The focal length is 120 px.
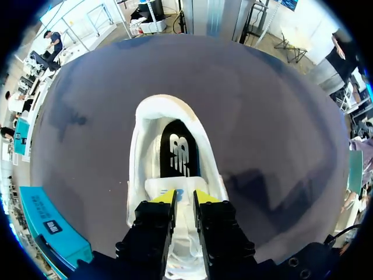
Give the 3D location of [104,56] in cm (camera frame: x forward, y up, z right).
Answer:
(27.9, 30.1, -28.0)

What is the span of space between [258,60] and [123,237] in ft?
1.77

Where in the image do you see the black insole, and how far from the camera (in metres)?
(178, 153), 0.155 metres

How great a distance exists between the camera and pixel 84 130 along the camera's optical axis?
0.23 m

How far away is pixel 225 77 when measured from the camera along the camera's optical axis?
227 mm

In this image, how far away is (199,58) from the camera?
0.796ft

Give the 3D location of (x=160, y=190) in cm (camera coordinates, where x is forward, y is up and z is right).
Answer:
(12.0, -4.9, -2.6)

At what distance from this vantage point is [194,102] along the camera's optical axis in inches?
8.60

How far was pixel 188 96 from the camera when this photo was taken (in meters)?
0.22

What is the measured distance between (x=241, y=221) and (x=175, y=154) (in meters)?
0.17

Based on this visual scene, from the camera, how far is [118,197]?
19.1 centimetres

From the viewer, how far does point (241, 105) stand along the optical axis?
0.700ft

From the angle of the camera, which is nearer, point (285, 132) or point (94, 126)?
point (285, 132)

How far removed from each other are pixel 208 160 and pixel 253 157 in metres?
0.12

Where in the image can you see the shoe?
(142,146)

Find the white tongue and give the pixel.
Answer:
(175, 187)

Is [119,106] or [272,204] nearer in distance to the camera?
[272,204]

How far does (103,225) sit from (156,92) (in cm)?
31.2

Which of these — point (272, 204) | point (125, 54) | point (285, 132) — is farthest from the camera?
point (125, 54)

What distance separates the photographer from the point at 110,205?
18.8 cm
